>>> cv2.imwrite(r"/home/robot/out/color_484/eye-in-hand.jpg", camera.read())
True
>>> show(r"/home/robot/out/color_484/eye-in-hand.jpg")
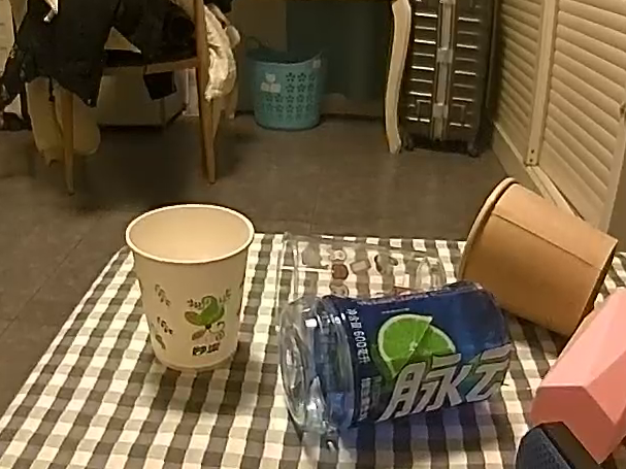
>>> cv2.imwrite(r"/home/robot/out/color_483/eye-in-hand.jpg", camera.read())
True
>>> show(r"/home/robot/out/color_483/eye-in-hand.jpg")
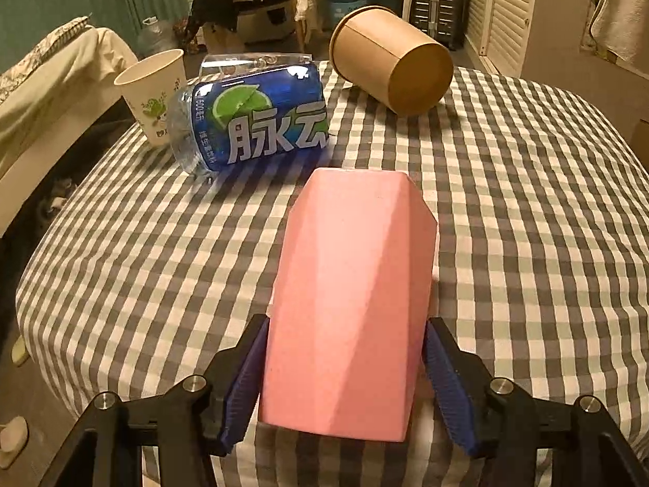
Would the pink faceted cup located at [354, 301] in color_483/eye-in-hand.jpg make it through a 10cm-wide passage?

Yes.

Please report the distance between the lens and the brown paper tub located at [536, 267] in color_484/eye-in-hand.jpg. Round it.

Around 36cm.

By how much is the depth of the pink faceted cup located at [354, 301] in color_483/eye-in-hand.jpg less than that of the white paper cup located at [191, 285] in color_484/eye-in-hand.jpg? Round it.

23cm.

